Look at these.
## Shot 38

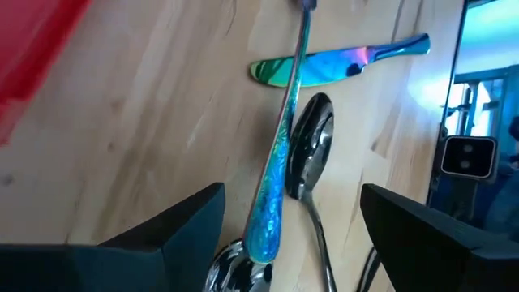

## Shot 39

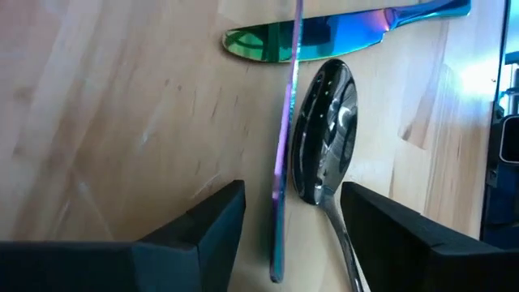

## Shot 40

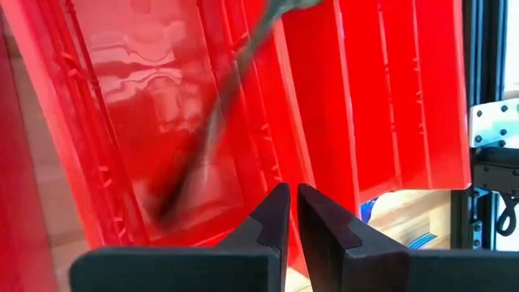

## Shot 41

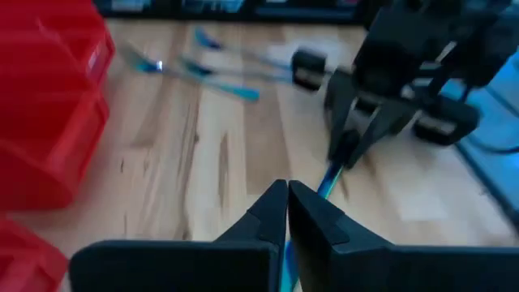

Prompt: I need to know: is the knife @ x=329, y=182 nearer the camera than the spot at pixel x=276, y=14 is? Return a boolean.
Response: True

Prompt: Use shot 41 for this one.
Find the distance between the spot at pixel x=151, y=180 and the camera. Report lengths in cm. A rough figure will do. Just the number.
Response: 24

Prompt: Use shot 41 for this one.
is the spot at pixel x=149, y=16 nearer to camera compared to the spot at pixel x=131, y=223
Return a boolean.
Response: False

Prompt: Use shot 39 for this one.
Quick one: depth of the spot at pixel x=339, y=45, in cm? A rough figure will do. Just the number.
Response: 12

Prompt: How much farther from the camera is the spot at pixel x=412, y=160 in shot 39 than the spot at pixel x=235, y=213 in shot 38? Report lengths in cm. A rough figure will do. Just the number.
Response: 2

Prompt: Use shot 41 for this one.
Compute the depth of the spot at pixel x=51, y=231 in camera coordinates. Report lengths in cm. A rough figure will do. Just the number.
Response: 21

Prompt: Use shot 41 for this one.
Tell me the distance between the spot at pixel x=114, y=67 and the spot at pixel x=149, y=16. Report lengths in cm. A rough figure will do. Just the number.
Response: 15

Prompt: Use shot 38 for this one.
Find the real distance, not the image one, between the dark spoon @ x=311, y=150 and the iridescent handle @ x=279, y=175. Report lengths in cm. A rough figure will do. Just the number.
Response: 4

